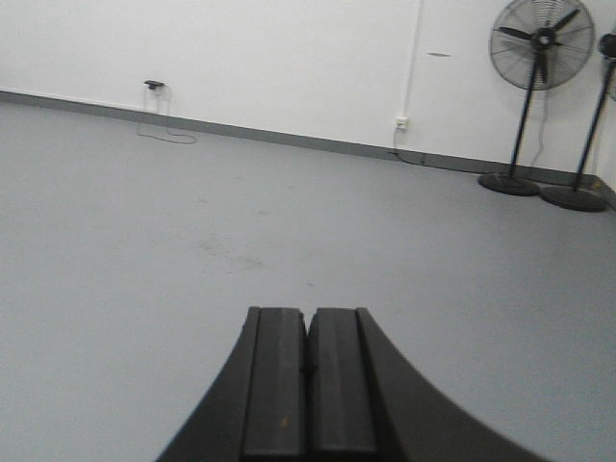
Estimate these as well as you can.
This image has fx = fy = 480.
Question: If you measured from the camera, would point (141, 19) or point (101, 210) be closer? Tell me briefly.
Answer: Of the two, point (141, 19) and point (101, 210), the one nearest the camera is point (101, 210).

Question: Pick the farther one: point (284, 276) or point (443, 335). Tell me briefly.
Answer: Depth comparison of point (284, 276) and point (443, 335): the farther is point (284, 276).

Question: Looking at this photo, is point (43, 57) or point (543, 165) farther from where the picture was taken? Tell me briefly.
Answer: Of the two, point (43, 57) and point (543, 165), the farther is point (43, 57).

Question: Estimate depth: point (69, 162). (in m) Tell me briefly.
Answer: Along the camera's viewing axis, point (69, 162) is 3.08 m out.

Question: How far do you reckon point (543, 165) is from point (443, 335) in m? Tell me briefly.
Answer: As the crow flies, point (543, 165) to point (443, 335) is 2.27 m.

